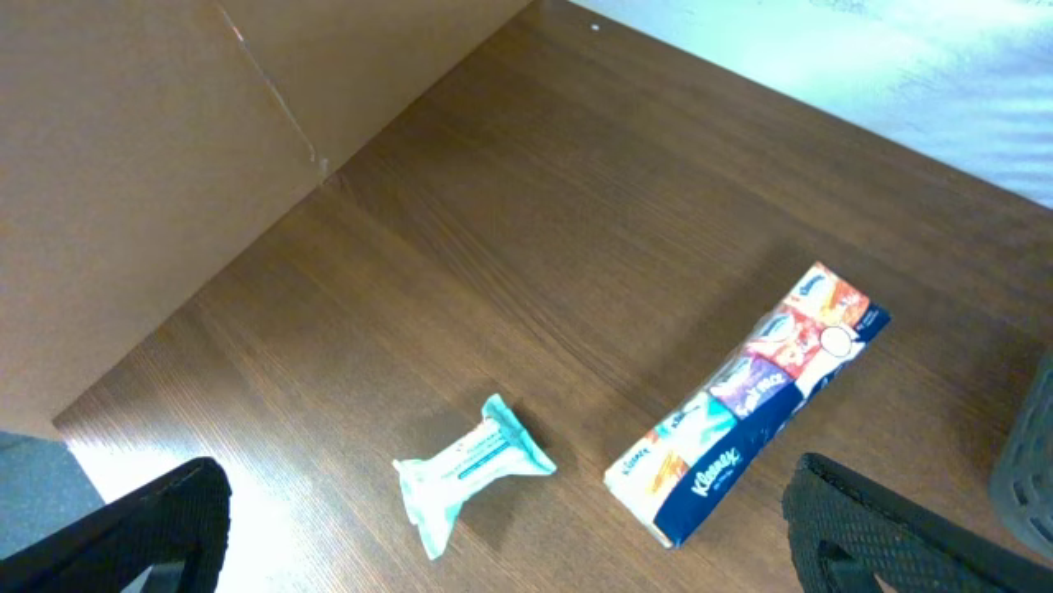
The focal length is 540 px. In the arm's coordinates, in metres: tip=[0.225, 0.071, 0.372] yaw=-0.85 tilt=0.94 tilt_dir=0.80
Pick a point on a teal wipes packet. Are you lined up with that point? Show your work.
Teal wipes packet: at (496, 452)
Spot straight below the gripper: (573, 554)
Error right in the image ≈ -0.060 m
Error up in the image ≈ 0.074 m
Image right, in the arm's axes = (cos(yaw), sin(yaw)) = (cos(-0.85), sin(-0.85)) = (0.660, -0.751)
Image up, in the arm's axes = (-sin(yaw), cos(yaw)) = (0.751, 0.660)
Move = error right · image right + error up · image up = -0.060 · (0.660, -0.751) + 0.074 · (0.751, 0.660) = (0.016, 0.094) m
Target = tip + move = (0.225, 0.071) + (0.016, 0.094) = (0.241, 0.165) m
Length of the move = √(0.016² + 0.094²) = 0.095 m
Lined up (within 0.02 m)? 0.095 ≥ 0.02, so no
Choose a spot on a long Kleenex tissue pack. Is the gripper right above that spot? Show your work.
Long Kleenex tissue pack: at (670, 478)
Spot straight below the gripper: (573, 554)
Error right in the image ≈ 0.076 m
Error up in the image ≈ 0.050 m
Image right, in the arm's axes = (cos(yaw), sin(yaw)) = (cos(-0.85), sin(-0.85)) = (0.660, -0.751)
Image up, in the arm's axes = (-sin(yaw), cos(yaw)) = (0.751, 0.660)
Move = error right · image right + error up · image up = 0.076 · (0.660, -0.751) + 0.050 · (0.751, 0.660) = (0.088, -0.024) m
Target = tip + move = (0.225, 0.071) + (0.088, -0.024) = (0.313, 0.047) m
Length of the move = √(0.088² + (-0.024)²) = 0.091 m
Lined up (within 0.02 m)? 0.091 ≥ 0.02, so no
